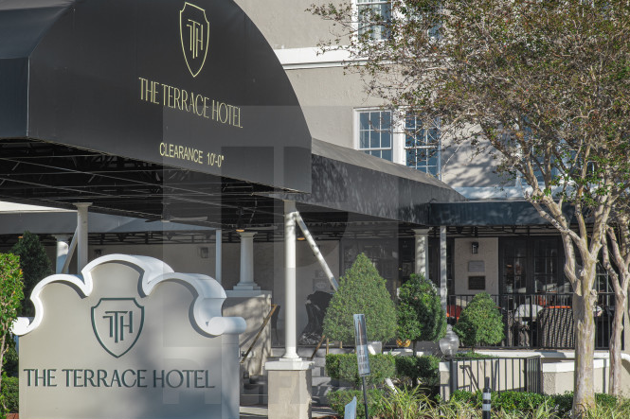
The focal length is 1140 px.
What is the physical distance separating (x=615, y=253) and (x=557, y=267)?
18.6 ft

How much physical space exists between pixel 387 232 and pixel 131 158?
1397 centimetres

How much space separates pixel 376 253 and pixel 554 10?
36.7 feet

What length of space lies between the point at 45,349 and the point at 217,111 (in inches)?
147

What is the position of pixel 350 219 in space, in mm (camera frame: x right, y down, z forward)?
(704, 210, 22969)

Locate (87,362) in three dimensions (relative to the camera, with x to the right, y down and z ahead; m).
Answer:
(-2.25, 1.52, 11.23)

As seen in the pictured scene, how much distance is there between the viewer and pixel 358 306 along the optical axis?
18155mm

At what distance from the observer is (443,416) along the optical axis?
54.8ft

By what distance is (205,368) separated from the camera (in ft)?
35.8

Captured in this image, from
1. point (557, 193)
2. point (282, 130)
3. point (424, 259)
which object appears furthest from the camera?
point (424, 259)

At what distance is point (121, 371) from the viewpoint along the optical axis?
1114 centimetres

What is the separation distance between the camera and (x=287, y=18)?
83.0ft

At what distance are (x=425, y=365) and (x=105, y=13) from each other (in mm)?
9650

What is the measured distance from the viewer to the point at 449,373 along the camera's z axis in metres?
18.2

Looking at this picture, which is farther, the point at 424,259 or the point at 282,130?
the point at 424,259

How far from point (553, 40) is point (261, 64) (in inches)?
164

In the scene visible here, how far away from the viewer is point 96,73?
11376 mm

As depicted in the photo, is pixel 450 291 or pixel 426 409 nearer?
pixel 426 409

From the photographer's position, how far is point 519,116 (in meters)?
16.5

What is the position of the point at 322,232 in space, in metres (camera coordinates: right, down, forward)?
(0.17, 0.51, 25.66)

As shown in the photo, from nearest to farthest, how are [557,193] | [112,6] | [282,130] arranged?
[112,6], [282,130], [557,193]

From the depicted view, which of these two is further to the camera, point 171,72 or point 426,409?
point 426,409

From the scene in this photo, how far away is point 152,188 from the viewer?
52.3 ft
